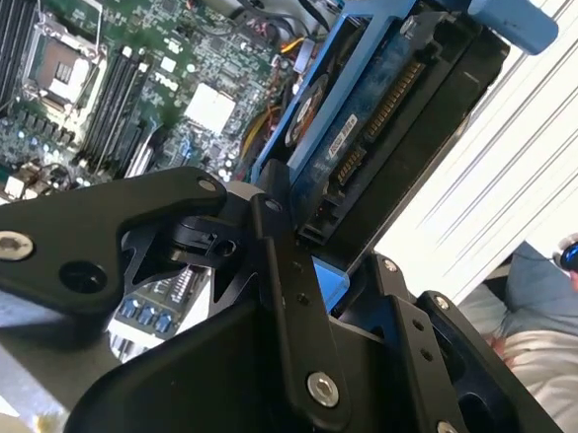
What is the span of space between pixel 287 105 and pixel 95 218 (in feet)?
1.074

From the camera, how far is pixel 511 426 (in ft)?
0.273

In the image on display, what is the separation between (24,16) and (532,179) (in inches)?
24.27

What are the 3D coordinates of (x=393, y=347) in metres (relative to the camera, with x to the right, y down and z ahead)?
(0.023, 0.029, 0.087)

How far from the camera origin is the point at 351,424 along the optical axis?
2.67 inches

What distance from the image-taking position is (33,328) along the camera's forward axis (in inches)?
2.45

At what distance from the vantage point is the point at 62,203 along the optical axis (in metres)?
0.077

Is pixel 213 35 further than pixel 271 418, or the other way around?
pixel 213 35

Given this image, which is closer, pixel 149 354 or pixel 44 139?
pixel 149 354

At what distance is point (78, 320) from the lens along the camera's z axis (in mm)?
62

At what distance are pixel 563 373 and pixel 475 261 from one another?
1.430ft

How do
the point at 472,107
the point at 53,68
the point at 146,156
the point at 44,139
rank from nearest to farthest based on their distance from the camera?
the point at 472,107 → the point at 146,156 → the point at 53,68 → the point at 44,139

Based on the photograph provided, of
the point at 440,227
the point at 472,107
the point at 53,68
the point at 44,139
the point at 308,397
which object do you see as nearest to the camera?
the point at 308,397

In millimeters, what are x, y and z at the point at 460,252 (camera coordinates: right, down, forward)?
(244, 52, 548)

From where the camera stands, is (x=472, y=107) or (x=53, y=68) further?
(x=53, y=68)

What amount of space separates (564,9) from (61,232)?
52.3 cm

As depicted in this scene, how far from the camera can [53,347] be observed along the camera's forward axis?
64 mm

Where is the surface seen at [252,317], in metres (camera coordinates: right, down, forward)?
(-0.007, 0.021, 0.081)

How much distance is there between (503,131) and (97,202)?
0.498 meters

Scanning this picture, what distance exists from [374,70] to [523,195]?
0.480m

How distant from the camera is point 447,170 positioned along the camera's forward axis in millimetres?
491

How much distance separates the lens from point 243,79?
43.0 centimetres

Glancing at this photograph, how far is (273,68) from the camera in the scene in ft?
1.389
